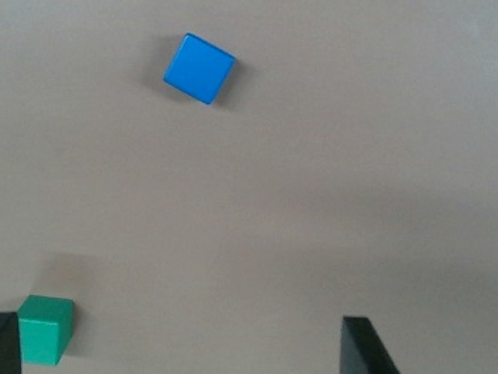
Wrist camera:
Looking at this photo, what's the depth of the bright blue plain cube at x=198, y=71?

50.0 cm.

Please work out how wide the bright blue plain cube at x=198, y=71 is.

5.0 cm.

